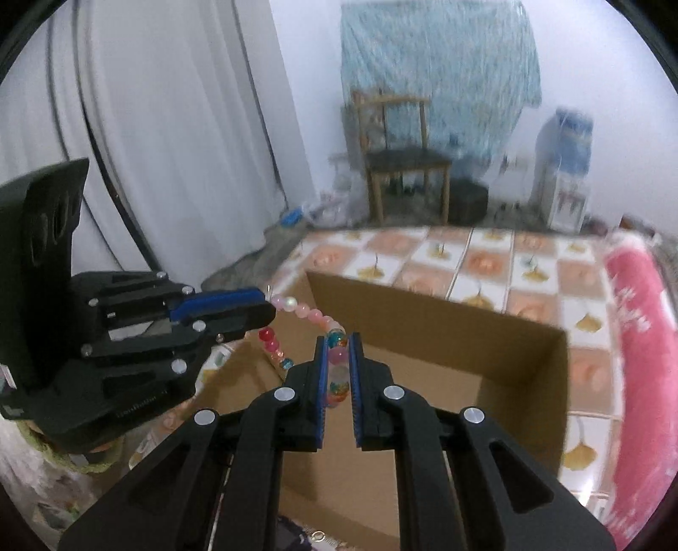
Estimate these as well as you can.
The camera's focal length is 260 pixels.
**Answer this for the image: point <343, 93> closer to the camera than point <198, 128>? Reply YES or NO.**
NO

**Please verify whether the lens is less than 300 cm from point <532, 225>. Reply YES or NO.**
YES

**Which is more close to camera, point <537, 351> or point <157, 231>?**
point <537, 351>

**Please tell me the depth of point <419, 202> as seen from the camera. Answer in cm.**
160.0 cm

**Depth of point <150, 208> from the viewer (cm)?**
96.2 cm

